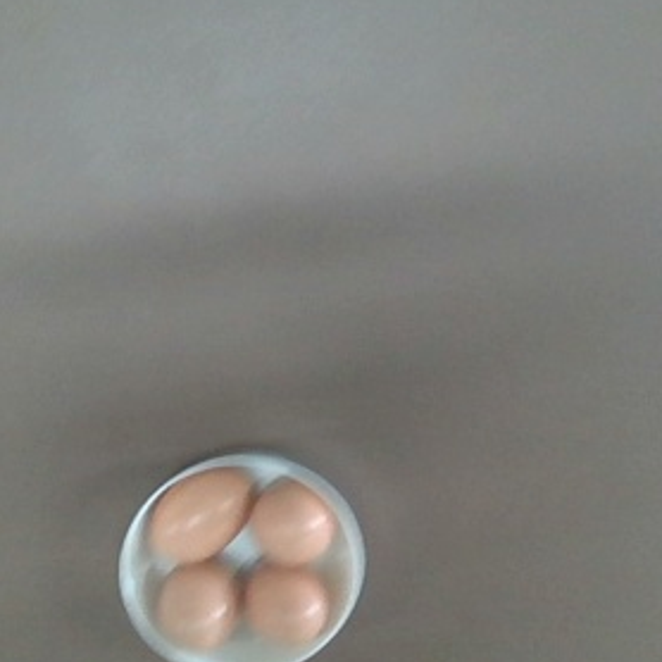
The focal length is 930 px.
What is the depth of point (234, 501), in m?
0.465
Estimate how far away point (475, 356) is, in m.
0.486
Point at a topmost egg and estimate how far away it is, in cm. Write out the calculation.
Pixel: (201, 510)
Edges: (161, 553), (242, 472)
Size in the image = √((242 − 161)² + (553 − 472)²) = 115 px
Physical size ≈ 5.8 cm
Depth = focal length × physical size ÷ size in the image = 930 × 5.8 ÷ 115 = 46.9 cm
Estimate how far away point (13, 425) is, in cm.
48.7
